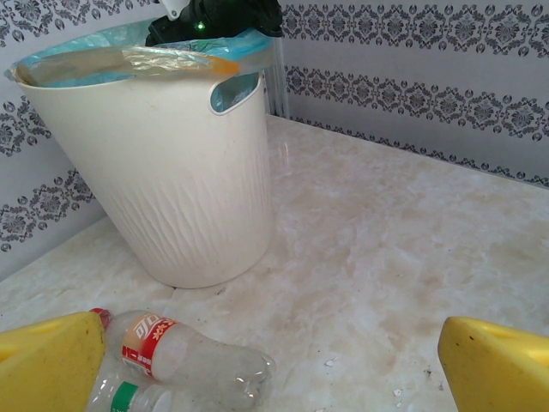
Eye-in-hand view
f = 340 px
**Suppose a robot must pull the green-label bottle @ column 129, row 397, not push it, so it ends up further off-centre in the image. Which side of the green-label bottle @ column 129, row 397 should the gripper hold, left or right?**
left

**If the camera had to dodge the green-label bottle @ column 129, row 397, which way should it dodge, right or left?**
right

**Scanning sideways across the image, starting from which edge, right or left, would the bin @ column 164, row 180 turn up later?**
right

